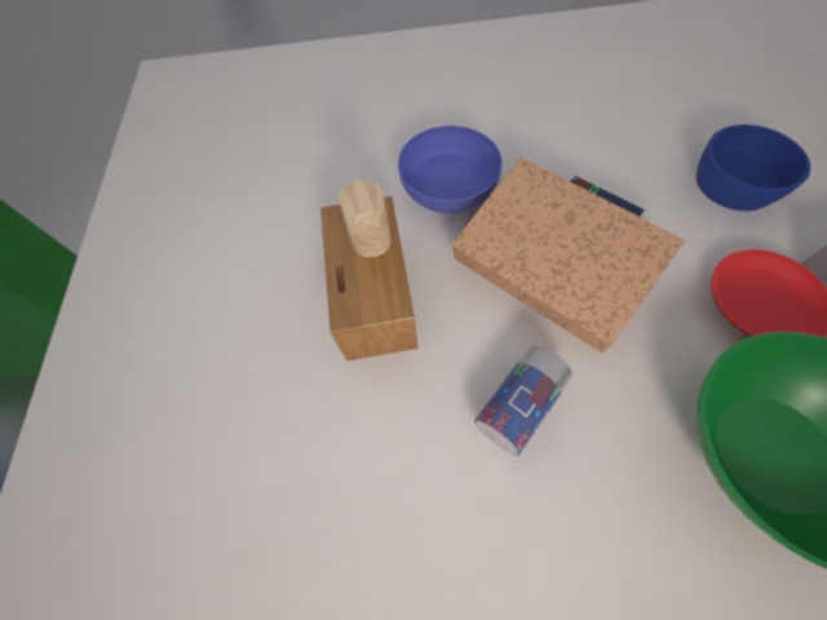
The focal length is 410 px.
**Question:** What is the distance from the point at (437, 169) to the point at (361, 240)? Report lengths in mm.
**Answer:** 151

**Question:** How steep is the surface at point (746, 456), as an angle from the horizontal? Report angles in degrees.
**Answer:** 0

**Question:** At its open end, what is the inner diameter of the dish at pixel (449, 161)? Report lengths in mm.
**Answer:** 84

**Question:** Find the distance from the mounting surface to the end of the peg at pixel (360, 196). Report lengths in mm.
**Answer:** 43

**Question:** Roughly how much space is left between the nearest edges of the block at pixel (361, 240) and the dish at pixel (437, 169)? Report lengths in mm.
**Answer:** 30

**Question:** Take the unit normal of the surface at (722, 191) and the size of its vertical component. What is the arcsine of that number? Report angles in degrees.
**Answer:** 12

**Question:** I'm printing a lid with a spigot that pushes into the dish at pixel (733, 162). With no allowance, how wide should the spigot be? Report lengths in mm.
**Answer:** 67

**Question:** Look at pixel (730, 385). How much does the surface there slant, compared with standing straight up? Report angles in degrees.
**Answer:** 44

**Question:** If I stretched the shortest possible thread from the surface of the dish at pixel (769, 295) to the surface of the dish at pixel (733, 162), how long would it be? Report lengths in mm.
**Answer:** 43

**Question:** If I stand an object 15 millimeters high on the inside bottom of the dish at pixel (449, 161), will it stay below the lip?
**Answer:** Yes.

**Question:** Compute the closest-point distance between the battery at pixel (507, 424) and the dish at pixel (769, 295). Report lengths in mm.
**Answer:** 122

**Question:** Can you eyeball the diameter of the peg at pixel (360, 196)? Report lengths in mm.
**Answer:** 26

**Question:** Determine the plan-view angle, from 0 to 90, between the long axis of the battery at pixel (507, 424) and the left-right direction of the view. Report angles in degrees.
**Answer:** 50

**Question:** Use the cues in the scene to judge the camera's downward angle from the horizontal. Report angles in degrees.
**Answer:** 63

